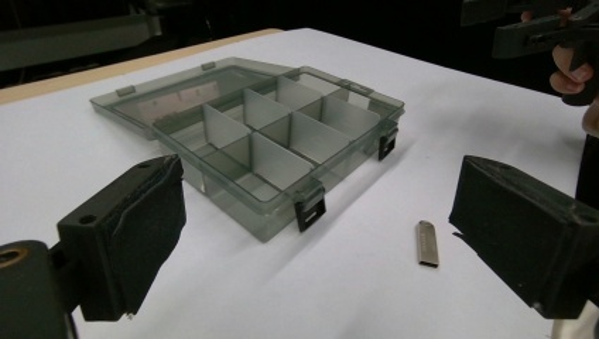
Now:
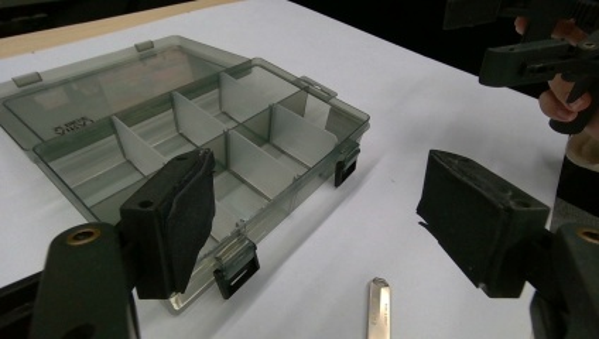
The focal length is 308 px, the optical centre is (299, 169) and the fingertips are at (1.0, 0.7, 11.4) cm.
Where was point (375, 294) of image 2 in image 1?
[422, 231]
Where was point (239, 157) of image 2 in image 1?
[301, 134]
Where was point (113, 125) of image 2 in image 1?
[203, 113]
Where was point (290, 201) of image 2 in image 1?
[346, 162]
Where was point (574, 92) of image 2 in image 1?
[574, 59]
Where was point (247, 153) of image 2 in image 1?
[309, 127]
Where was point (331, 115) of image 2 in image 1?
[370, 105]
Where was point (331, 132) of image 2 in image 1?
[374, 111]
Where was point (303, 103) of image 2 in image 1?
[346, 97]
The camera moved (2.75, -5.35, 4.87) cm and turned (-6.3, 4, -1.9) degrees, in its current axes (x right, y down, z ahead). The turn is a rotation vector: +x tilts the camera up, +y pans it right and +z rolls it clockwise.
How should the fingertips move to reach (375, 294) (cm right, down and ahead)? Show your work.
Same point in image 1: (422, 231)
Lens distortion: small
Corrected for the turn = (422, 231) rotated by (6.3, -4, 1.9) degrees = (394, 199)
Disparity in y = 199 - 294 = -95 px
Pixels from centre = 199 - 169 = 30 px
Depth = (focal length × move down - pixels from centre × move ahead) / disparity = (308 × (-5.35) - 30 × 4.87) / (-95) = (-1647.8 - 146.1) / (-95) = -1793.9 / (-95) = 18.9 cm
Right of the camera = (x - centre x) × depth / focal length = (375 - 299) × 18.9 / 308 = 4.7 cm
Down from the camera = (y - centre y) × depth / focal length = (294 - 169) × 18.9 / 308 = 7.7 cm
From the fingertips = (right, down, depth) - fingertips = (4.7, 7.7, 18.9) - (1.0, 0.7, 11.4) = (3.7, 7.0, 7.5) cm
Would the fingertips close on that exact spot? no
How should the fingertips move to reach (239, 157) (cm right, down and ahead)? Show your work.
Same point in image 1: (301, 134)
Lens distortion: small
Corrected for the turn = (301, 134) rotated by (6.3, -4, 1.9) degrees = (281, 99)
Disparity in y = 99 - 157 = -58 px
Pixels from centre = 99 - 169 = -70 px
Depth = (focal length × move down - pixels from centre × move ahead) / disparity = (308 × (-5.35) - (-70) × 4.87) / (-58) = (-1647.8 - (-340.9)) / (-58) = -1306.9 / (-58) = 22.5 cm
Right of the camera = (x - centre x) × depth / focal length = (239 - 299) × 22.5 / 308 = -4.4 cm
Down from the camera = (y - centre y) × depth / focal length = (157 - 169) × 22.5 / 308 = -0.9 cm
From the fingertips = (right, down, depth) - fingertips = (-4.4, -0.9, 22.5) - (1.0, 0.7, 11.4) = (-5.4, -1.6, 11.1) cm
Would the fingertips close on that exact spot? no
